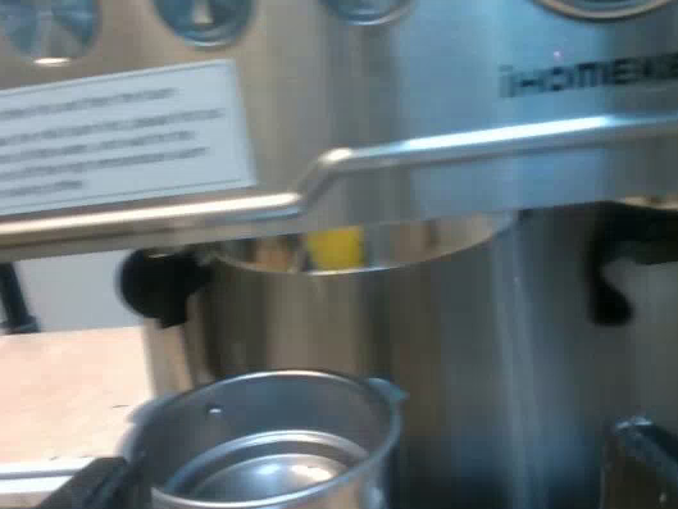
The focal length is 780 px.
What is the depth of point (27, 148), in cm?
16.0
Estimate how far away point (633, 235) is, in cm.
25.3
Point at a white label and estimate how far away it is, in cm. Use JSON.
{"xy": [92, 136], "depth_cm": 15.8}
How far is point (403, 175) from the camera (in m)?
0.157
